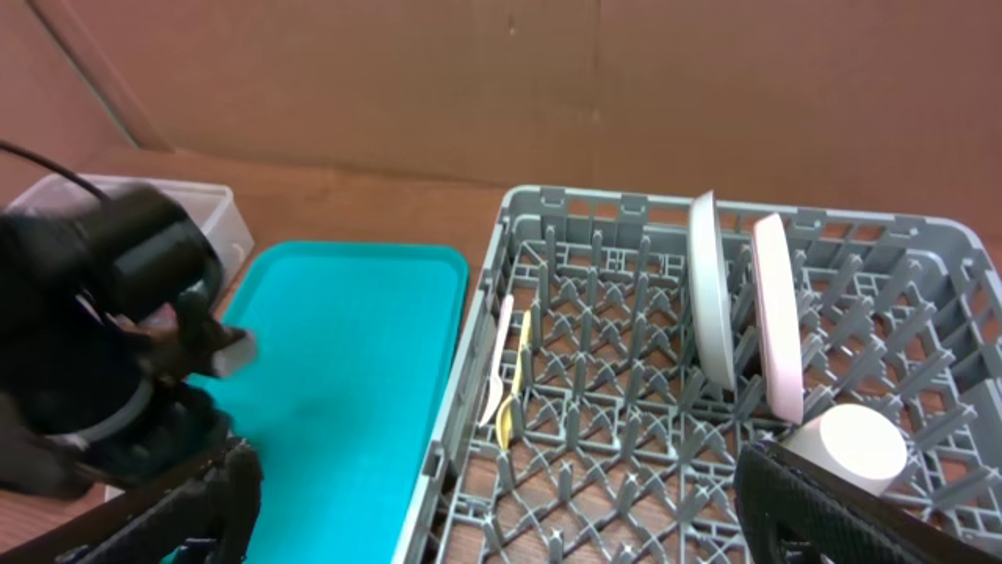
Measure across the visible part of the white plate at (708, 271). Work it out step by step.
True size ≈ 15.6 cm
Edge pixels: (698, 198), (720, 384)
Apparent size = √((720 - 698)² + (384 - 198)²) = 187 px
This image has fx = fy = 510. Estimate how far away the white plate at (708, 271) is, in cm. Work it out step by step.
Depth = focal length × true size / apparent size = 510 × 15.6 / 187 = 42.5 cm
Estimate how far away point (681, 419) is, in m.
0.501
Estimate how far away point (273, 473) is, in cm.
51.8
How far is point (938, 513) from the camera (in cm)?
42.1
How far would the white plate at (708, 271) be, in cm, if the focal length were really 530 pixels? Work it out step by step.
Depth = focal length × true size / apparent size = 530 × 15.6 / 187 = 44.2 cm
